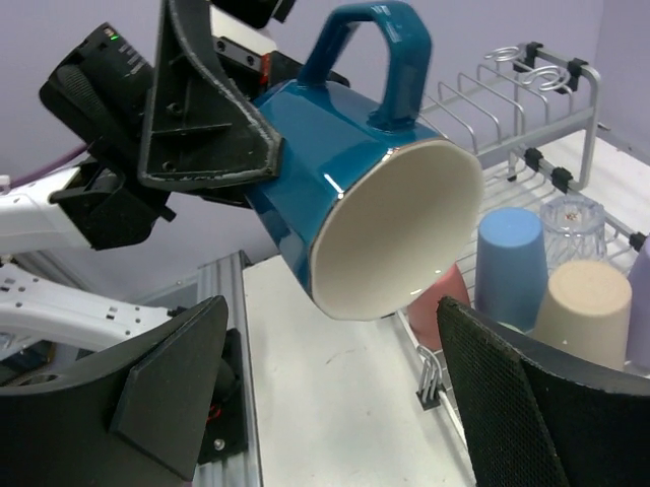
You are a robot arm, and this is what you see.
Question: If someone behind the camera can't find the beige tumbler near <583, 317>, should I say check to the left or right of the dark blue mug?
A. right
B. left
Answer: A.

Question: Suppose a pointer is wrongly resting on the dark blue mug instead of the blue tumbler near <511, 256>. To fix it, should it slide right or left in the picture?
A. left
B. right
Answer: B.

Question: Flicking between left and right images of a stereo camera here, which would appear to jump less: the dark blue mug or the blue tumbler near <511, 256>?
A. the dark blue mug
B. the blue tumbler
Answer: B.

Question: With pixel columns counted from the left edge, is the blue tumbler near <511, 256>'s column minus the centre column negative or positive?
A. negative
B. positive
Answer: B.

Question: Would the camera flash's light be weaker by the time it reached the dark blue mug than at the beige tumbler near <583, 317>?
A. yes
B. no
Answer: B.

